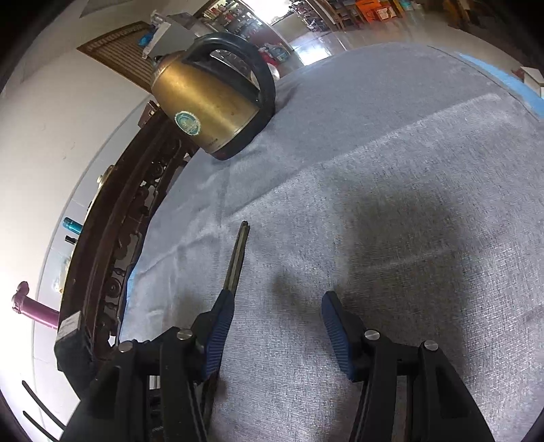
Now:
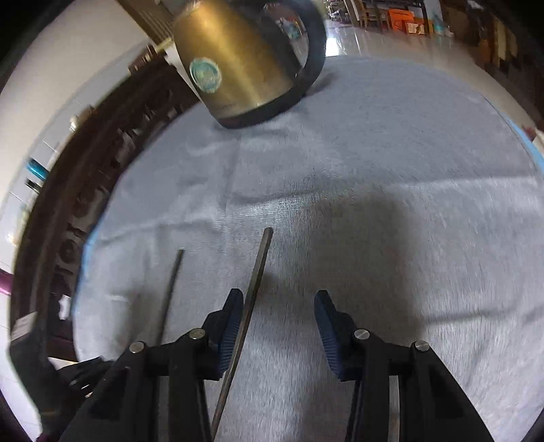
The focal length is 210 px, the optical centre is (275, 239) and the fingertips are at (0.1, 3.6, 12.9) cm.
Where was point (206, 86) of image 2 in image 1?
[192, 131]
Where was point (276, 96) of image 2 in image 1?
[248, 121]
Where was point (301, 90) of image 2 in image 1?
[267, 110]
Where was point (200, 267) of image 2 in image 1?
[208, 273]
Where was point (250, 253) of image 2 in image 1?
[235, 248]
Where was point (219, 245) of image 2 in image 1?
[217, 249]
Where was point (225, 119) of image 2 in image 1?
[216, 153]
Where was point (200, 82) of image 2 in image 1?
[186, 129]
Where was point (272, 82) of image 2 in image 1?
[241, 111]
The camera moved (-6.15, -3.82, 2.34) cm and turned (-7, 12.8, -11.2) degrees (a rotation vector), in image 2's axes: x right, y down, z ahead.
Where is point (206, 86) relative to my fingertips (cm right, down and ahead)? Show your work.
Match in image 1: (192, 131)
Lens distortion: significant, but it mostly cancels in the depth
Without the rotation = (192, 131) rotated by (7, -12.8, 11.2) degrees = (153, 58)
Disparity in x = 153 − 206 = -53 px
Pixels from centre = 153 − 275 = -122 px
Depth = (focal length × move right − pixels from centre × move ahead) / disparity = (210 × (-6.15) − (-122) × 2.34) / (-53) = (-1291.5 − (-285.48)) / (-53) = -1006.02 / (-53) = 19.0 cm
Right of the camera ≈ -8.2 cm
Down from the camera ≈ -18.3 cm
From the fingertips = (right, down, depth) − fingertips = (-8.2, -18.3, 19.0) − (0.1, 3.6, 12.9) = (-8.3, -21.9, 6.1) cm
Between the fingers? no
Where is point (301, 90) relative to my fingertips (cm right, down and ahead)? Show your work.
Match in image 1: (267, 110)
Lens distortion: significant, but it mostly cancels in the depth
Without the rotation = (267, 110) rotated by (7, -12.8, 11.2) degrees = (247, 65)
Disparity in x = 247 − 301 = -54 px
Pixels from centre = 247 − 275 = -28 px
Depth = (focal length × move right − pixels from centre × move ahead) / disparity = (210 × (-6.15) − (-28) × 2.34) / (-54) = (-1291.5 − (-65.52)) / (-54) = -1225.98 / (-54) = 22.7 cm
Right of the camera ≈ 3.4 cm
Down from the camera ≈ -20.0 cm
From the fingertips = (right, down, depth) − fingertips = (3.4, -20.0, 22.7) − (0.1, 3.6, 12.9) = (3.3, -23.6, 9.8) cm
Between the fingers? no
